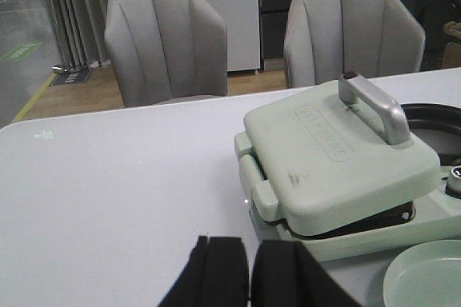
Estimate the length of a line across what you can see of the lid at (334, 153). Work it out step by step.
True span ~ 20.1 cm
Edges: (243, 188), (407, 127)
Apparent span = sqrt((407 - 243)**2 + (188 - 127)**2) = 175 px
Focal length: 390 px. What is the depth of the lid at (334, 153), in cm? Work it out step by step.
Depth = focal length * true span / apparent span = 390 * 20.1 / 175 = 44.8 cm
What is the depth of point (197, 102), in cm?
88.4
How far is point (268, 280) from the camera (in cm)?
9.5
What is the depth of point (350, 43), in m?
1.384
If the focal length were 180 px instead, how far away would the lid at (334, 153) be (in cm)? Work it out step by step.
Depth = focal length * true span / apparent span = 180 * 20.1 / 175 = 20.7 cm
